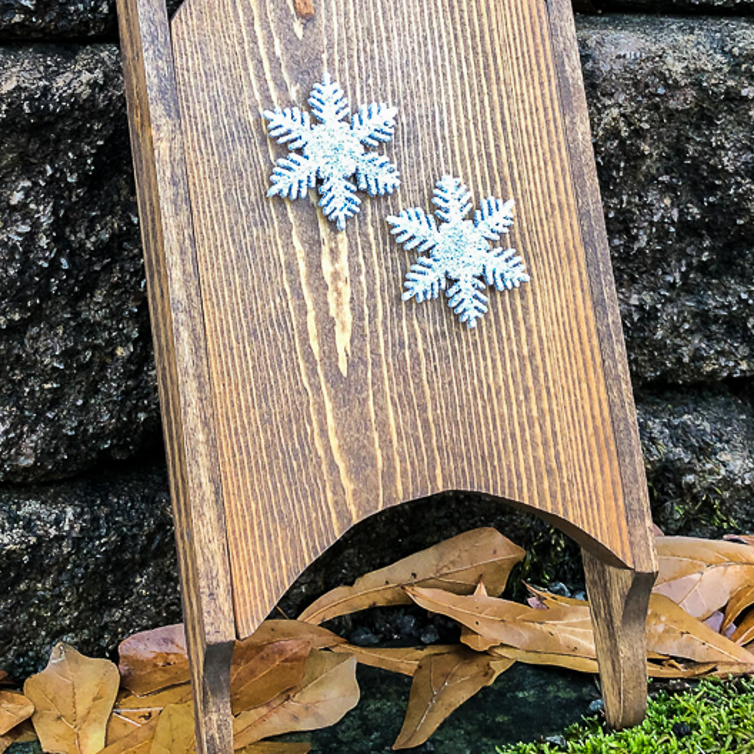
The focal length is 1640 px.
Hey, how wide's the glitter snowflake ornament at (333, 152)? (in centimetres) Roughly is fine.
4 cm
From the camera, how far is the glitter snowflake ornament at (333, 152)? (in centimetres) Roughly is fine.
54 cm
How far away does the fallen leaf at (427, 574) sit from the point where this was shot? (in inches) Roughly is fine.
25 in
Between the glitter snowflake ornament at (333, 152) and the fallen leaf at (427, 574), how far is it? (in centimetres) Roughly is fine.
19 cm
